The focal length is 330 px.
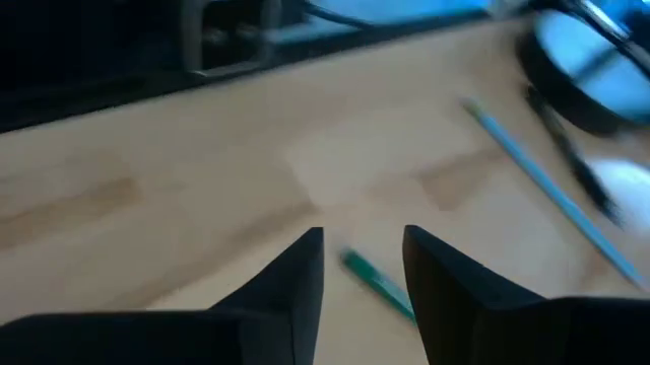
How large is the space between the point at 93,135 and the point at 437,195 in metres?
0.185

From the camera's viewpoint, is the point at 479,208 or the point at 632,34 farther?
the point at 632,34

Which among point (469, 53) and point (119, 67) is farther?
point (469, 53)

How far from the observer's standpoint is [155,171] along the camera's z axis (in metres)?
0.151

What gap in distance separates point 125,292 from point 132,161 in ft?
0.191

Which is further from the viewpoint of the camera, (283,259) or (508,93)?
(508,93)

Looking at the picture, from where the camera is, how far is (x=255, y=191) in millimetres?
164

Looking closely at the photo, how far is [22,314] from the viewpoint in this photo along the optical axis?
0.111m

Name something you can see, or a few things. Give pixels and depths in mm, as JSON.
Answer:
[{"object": "green pen", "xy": [375, 281], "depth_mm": 160}]

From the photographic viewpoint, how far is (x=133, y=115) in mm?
160

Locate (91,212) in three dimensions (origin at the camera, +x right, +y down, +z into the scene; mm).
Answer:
(-97, 12, 133)

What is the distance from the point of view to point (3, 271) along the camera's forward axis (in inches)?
4.53

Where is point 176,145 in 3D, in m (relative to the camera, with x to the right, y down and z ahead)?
(-0.075, -0.019, 0.160)

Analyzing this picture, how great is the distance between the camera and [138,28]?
0.182m

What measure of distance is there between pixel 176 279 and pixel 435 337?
102mm

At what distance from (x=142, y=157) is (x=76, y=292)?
6.1cm

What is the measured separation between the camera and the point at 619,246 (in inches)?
9.69

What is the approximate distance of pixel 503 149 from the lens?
25.4 centimetres
